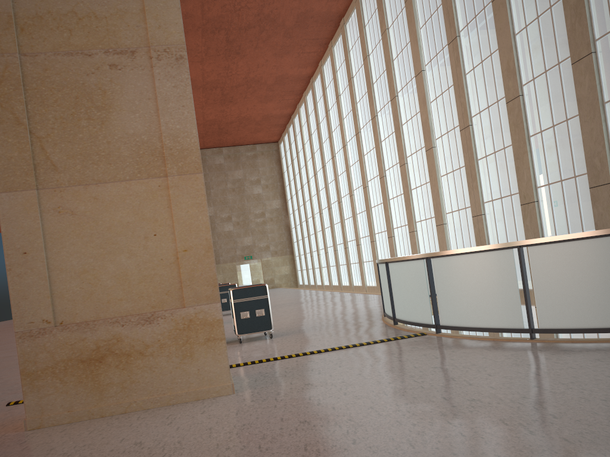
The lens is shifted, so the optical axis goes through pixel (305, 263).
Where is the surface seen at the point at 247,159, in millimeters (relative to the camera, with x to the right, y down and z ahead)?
(-6837, -12293, 62691)

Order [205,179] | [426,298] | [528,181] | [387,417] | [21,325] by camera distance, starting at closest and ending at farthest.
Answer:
[387,417] → [21,325] → [426,298] → [528,181] → [205,179]

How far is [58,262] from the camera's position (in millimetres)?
7924

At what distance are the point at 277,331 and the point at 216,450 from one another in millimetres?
10533

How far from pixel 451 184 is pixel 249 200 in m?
42.0

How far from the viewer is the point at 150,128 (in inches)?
324

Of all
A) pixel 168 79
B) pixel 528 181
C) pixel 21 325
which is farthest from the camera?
pixel 528 181

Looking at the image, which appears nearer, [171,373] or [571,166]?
[171,373]

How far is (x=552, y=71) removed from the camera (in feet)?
51.6

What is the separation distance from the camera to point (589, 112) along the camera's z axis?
47.0 ft

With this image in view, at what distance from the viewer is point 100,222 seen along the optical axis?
26.4 ft

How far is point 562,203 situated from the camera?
634 inches

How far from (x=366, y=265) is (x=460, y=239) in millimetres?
13648

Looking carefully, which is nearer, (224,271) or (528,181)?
(528,181)

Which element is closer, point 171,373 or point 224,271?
point 171,373

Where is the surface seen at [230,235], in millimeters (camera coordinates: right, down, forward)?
(-8791, -3258, 61983)

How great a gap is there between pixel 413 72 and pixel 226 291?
552 inches

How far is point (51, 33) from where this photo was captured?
8021mm

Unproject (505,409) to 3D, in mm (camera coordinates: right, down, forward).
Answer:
(2155, 1579, 5668)

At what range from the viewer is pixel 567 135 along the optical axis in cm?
1549

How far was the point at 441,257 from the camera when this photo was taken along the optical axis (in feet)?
35.8

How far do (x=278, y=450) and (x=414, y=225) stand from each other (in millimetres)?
22690

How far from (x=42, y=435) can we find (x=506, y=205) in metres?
16.6
